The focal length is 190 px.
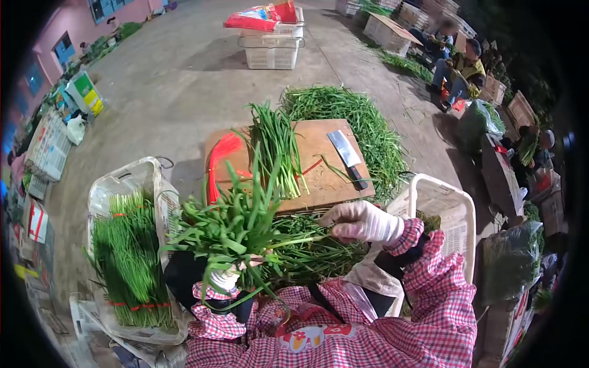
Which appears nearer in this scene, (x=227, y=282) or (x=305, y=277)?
(x=227, y=282)

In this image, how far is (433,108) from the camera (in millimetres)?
1418

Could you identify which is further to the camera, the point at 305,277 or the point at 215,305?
the point at 305,277

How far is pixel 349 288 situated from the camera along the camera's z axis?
1.479ft

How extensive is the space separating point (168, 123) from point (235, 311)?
1219 millimetres

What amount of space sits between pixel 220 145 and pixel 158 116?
76.7 centimetres

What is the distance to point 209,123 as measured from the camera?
1120 millimetres

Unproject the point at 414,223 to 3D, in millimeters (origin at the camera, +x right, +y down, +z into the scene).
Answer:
(218, 75, 267)

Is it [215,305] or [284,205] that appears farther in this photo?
[284,205]

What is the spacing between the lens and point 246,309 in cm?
31.5

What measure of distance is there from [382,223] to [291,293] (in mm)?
397

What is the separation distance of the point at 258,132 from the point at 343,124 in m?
0.371

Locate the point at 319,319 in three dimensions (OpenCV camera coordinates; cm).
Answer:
(7.3, 32.3, 34.6)

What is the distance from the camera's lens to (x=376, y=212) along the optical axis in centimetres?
28.5

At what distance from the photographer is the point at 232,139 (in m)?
0.685

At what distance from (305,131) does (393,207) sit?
1.707 ft

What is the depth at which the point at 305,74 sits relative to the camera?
142.1cm

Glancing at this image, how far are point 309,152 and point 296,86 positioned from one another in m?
0.860

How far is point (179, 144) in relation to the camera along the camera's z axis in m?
1.025

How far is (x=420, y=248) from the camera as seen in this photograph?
0.253 m

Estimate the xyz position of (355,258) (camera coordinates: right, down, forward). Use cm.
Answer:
(24.8, 29.2, 62.9)
